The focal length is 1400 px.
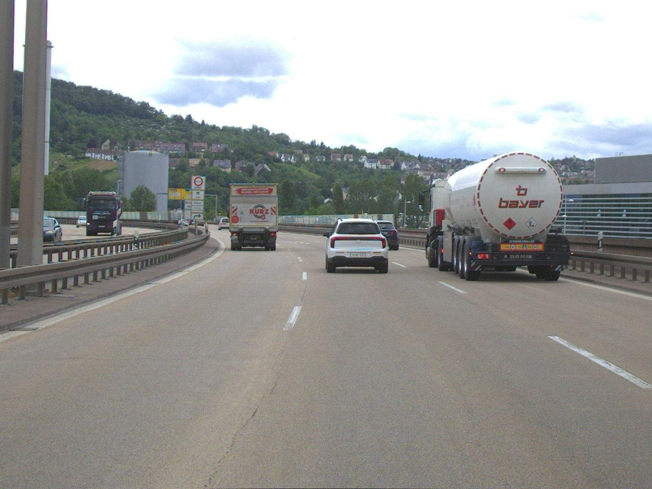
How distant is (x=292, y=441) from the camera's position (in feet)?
31.8

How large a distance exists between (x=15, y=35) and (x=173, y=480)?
64.5 ft

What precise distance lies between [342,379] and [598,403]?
2716mm

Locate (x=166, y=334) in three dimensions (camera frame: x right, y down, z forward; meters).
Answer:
(-2.16, 1.21, 18.91)

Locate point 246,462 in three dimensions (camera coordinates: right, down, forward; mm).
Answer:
(-504, 1366, 8825)

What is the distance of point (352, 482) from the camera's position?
321 inches

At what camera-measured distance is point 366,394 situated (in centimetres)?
1233

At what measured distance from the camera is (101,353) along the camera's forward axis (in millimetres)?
15988

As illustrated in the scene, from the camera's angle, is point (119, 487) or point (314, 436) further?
point (314, 436)

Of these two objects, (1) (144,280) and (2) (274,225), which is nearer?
(1) (144,280)

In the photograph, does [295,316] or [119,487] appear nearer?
[119,487]

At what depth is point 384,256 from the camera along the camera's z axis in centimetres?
4121

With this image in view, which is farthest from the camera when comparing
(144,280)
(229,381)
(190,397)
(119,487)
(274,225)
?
(274,225)

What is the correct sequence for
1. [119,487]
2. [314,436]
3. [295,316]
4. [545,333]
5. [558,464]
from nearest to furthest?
[119,487] < [558,464] < [314,436] < [545,333] < [295,316]

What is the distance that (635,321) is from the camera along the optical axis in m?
21.7

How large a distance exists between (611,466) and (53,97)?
19540 mm

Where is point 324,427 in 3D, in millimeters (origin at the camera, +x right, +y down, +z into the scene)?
(-12, 1345, 10325)

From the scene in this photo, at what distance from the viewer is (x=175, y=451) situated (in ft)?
30.5

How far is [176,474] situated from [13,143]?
61.9ft

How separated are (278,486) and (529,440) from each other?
2.44 metres

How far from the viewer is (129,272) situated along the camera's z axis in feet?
121

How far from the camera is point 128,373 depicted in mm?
14072

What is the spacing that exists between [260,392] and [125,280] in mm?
21501
